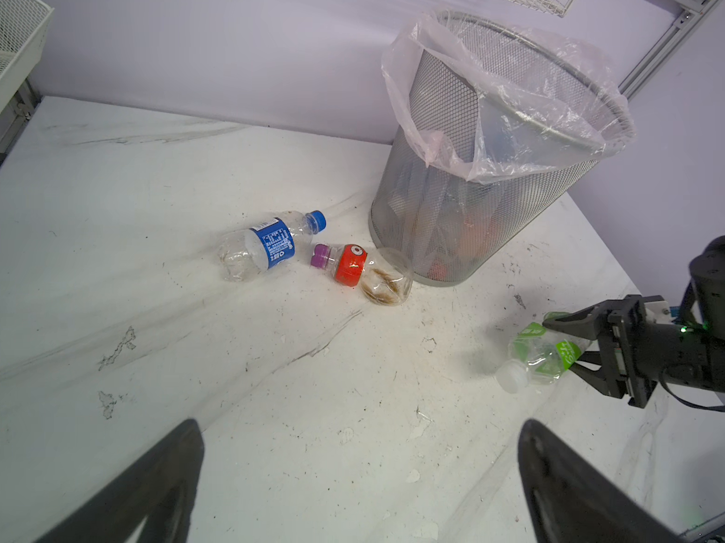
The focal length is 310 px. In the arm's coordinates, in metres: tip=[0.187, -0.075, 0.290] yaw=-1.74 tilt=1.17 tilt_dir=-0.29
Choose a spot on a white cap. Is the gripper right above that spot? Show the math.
White cap: at (512, 376)
Spot straight below the gripper: (278, 505)
Gap right in the picture ~ 0.253 m
Gap up in the picture ~ 0.116 m
Picture right, in the arm's axes = (cos(yaw), sin(yaw)) = (cos(-1.74), sin(-1.74)) = (-0.168, -0.986)
Picture up, in the arm's axes = (-sin(yaw), cos(yaw)) = (0.986, -0.168)
Move = gap right * picture right + gap up * picture up = 0.253 * (-0.168, -0.986) + 0.116 * (0.986, -0.168) = (0.072, -0.269) m
New position = tip + move = (0.187, -0.075) + (0.072, -0.269) = (0.259, -0.344) m
Length of the move = sqrt(0.072**2 + (-0.269)**2) = 0.278 m
Lined up (within 0.02 m)? 0.278 >= 0.02, so no
